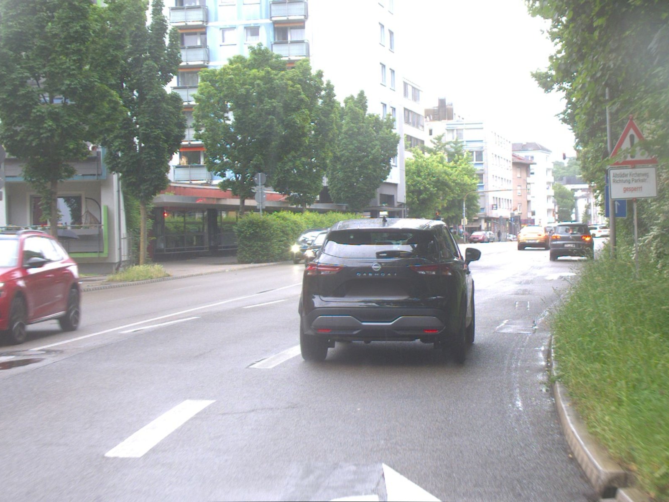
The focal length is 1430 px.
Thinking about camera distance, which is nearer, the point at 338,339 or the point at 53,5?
the point at 338,339

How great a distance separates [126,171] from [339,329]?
126ft

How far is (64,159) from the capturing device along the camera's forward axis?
41.4 meters

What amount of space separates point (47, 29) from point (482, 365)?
2785 cm

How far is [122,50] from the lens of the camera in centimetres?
4154

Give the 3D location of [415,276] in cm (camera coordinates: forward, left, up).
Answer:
(1475, -83, -26)

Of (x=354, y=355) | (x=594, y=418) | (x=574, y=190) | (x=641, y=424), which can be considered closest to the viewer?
(x=641, y=424)

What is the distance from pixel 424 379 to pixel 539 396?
195cm

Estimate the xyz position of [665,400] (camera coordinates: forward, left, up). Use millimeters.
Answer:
(8743, -2013, -907)

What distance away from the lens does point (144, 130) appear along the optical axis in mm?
48218

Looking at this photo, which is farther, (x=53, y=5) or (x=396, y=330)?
(x=53, y=5)

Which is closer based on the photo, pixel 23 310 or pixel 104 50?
pixel 23 310

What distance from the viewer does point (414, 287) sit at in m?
14.8

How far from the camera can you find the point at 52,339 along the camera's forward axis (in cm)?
1938

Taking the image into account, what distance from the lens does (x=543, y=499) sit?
800 cm

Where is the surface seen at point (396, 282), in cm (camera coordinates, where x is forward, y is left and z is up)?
(1475, -63, -32)

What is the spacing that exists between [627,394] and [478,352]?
7.14m

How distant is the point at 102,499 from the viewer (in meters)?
8.05

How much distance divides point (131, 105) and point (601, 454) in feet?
112

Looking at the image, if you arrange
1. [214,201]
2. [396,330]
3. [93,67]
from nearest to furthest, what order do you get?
[396,330]
[93,67]
[214,201]

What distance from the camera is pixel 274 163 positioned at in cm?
6684

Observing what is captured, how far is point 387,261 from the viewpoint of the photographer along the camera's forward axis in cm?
1478

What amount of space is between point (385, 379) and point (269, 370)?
1210 mm
